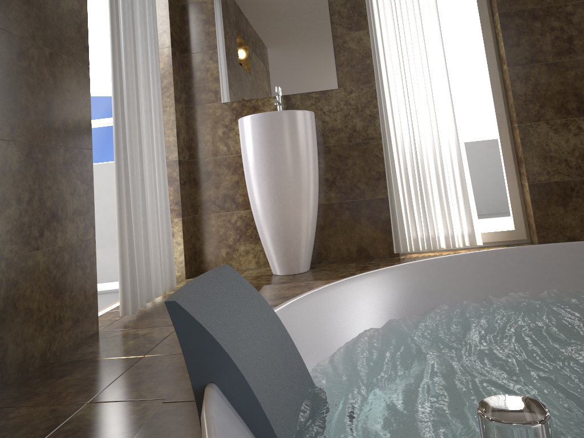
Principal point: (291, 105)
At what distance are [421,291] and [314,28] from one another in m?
2.06

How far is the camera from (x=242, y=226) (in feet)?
10.2

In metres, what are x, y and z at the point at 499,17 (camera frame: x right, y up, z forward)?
(1.31, 0.55, 3.10)

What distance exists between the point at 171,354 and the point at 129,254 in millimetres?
672

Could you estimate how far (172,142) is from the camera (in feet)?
9.99

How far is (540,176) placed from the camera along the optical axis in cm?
293

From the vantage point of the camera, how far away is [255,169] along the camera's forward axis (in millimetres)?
2751

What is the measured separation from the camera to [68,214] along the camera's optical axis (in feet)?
5.97

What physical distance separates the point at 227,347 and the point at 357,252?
2.36 metres

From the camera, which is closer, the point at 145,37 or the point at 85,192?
the point at 85,192

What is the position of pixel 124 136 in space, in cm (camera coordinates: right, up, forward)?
(-75, -14, 221)

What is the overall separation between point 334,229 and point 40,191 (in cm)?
183

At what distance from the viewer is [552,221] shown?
289cm

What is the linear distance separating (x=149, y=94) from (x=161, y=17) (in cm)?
78

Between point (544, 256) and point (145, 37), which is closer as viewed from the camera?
point (544, 256)

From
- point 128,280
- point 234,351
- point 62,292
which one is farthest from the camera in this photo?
point 128,280

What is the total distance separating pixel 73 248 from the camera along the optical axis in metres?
1.83

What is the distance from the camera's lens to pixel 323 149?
10.2ft

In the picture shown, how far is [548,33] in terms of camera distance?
10.00ft

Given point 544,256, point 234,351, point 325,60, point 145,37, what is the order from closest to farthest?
point 234,351
point 544,256
point 145,37
point 325,60

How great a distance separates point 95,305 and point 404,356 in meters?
1.33

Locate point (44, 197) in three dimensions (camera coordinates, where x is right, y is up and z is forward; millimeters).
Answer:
(-850, -314, 1691)

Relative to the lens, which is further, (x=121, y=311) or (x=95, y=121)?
(x=95, y=121)
